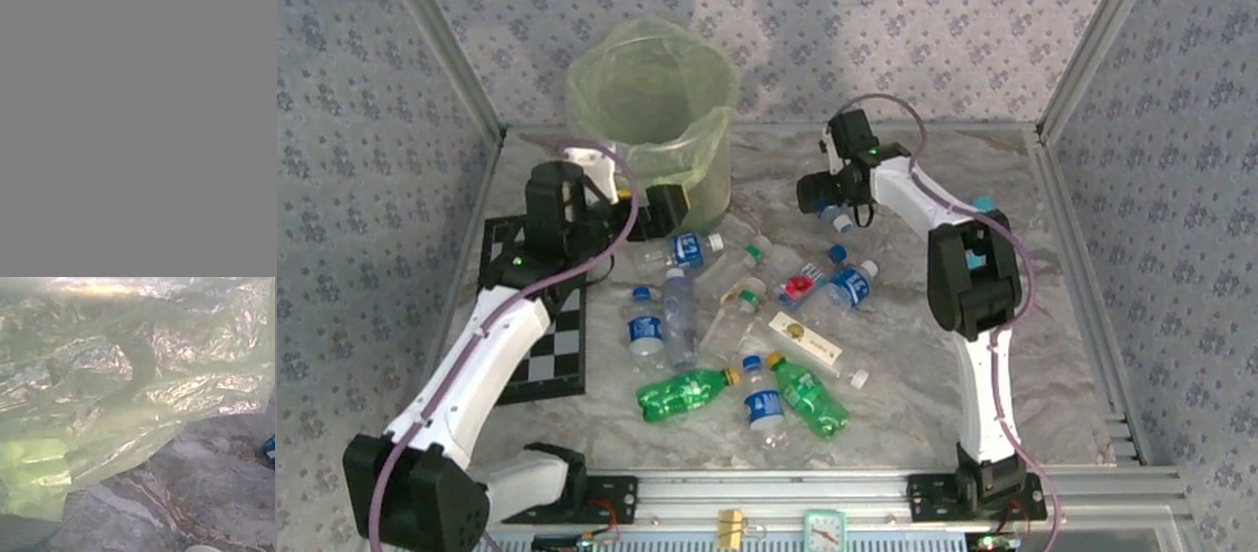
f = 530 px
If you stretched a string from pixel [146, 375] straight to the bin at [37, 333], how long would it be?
1.0 inches.
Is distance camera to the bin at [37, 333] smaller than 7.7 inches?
Yep.
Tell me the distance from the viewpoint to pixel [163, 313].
4.0 inches.
